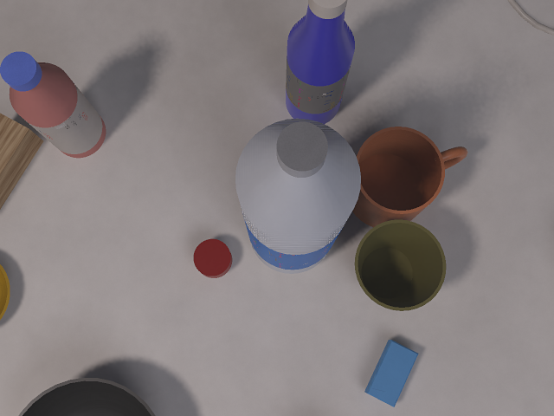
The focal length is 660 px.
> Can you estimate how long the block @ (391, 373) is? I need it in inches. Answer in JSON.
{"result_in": 2.2}
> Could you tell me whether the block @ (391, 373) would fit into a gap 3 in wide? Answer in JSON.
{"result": true}
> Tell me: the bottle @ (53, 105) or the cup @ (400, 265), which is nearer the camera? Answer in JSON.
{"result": "bottle"}
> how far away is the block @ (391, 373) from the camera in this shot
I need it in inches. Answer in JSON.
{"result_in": 25.3}
